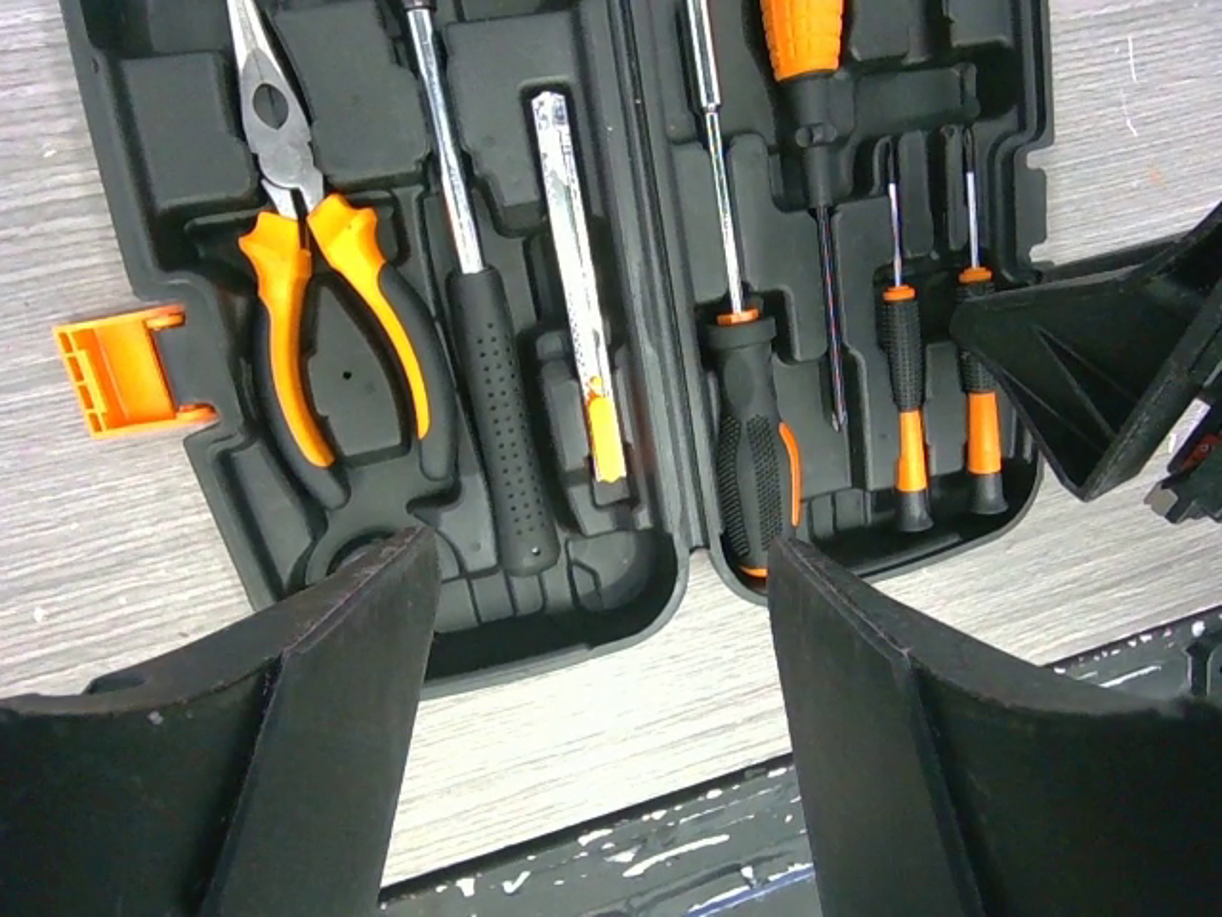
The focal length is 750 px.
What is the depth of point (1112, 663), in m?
0.374
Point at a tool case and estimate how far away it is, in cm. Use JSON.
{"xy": [936, 67], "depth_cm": 27.0}
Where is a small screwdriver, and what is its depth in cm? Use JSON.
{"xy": [902, 306], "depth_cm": 26.9}
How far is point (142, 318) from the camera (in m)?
0.227
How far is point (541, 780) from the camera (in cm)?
31.3
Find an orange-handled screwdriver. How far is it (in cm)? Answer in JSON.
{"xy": [804, 42], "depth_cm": 23.6}
